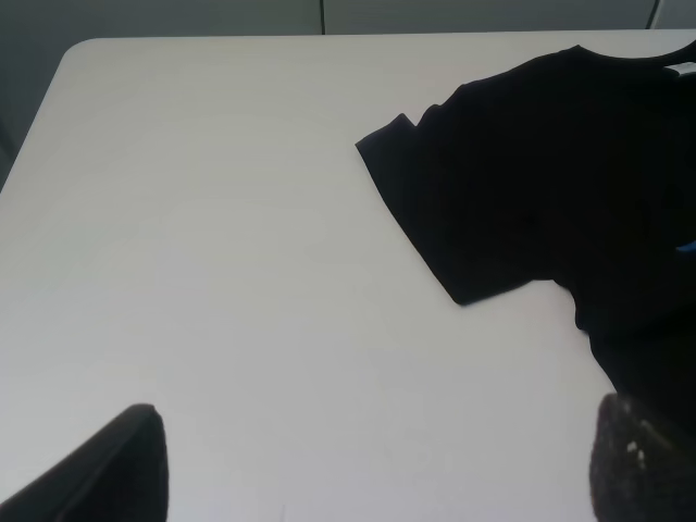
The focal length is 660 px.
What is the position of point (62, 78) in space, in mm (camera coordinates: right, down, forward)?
(-270, -170, 634)

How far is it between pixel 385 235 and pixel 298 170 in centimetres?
10.1

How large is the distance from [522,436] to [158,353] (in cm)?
23.6

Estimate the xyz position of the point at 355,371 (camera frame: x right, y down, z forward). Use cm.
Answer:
(0.5, 7.4, 42.6)

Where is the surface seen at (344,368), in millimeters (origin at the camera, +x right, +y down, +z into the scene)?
(-2, 72, 427)

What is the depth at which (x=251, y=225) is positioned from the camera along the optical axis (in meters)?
0.509

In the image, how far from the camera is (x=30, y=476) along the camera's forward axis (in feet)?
1.261

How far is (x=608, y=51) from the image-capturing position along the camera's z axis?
65.5cm

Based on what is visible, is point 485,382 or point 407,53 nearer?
point 485,382

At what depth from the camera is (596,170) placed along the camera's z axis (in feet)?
1.701

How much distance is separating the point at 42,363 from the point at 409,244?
0.264 meters

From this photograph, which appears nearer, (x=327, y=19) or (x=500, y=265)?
(x=500, y=265)

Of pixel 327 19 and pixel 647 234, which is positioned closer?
pixel 647 234

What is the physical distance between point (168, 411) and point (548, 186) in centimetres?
31.9

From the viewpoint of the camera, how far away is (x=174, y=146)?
56.9cm

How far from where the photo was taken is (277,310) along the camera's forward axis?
0.457 metres

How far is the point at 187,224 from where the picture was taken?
1.675ft

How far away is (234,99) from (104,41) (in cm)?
17.2

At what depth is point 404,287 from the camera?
0.470 meters

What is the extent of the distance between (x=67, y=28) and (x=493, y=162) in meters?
0.552

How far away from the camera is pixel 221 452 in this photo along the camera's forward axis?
1.286ft
